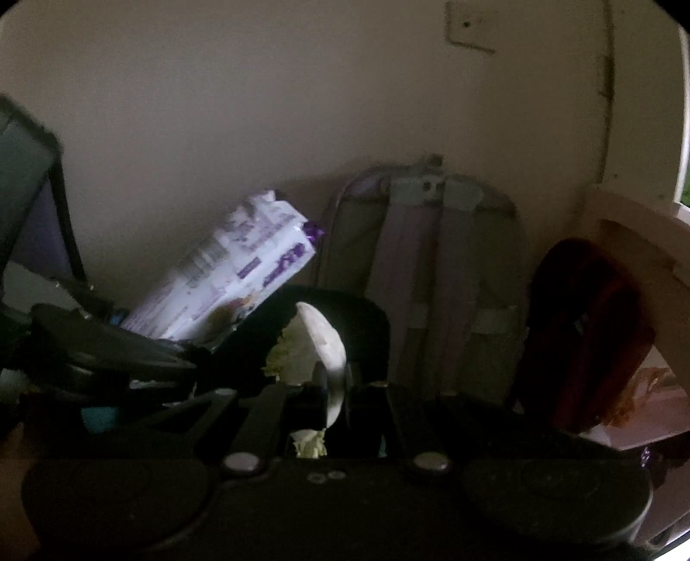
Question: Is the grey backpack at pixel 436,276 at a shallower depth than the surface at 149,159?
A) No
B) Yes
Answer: B

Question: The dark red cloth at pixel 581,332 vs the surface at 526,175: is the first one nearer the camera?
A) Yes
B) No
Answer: A

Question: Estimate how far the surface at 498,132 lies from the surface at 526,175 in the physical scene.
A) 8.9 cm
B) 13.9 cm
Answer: A

